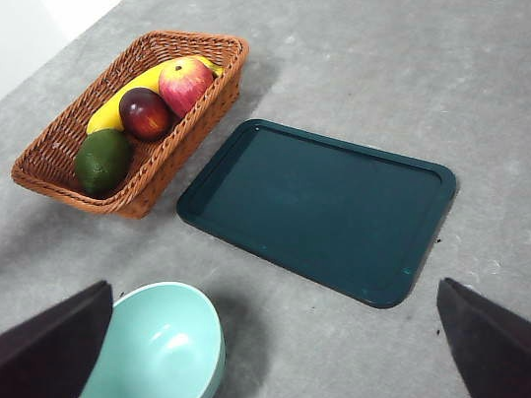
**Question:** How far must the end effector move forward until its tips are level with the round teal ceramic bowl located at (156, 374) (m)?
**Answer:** 0.196 m

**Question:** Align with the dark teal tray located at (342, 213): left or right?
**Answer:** right

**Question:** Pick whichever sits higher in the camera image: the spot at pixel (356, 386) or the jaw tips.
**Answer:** the jaw tips

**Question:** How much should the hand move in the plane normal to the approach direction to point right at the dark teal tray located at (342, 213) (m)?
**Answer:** 0.068 m right, 0.115 m down

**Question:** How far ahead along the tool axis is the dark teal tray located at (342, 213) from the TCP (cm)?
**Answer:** 30.3 cm

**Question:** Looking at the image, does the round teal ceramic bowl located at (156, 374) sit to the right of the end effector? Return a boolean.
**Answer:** false

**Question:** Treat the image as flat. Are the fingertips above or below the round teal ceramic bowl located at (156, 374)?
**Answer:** above

